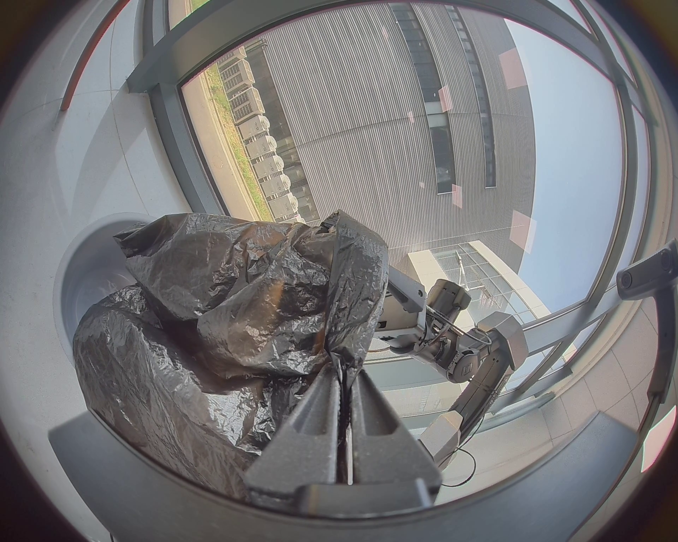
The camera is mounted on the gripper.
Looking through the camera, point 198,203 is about 438 mm away.
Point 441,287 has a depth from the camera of 253 mm.
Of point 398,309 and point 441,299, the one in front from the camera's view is point 398,309.
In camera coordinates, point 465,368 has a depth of 226 mm.
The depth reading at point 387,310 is 201 mm.
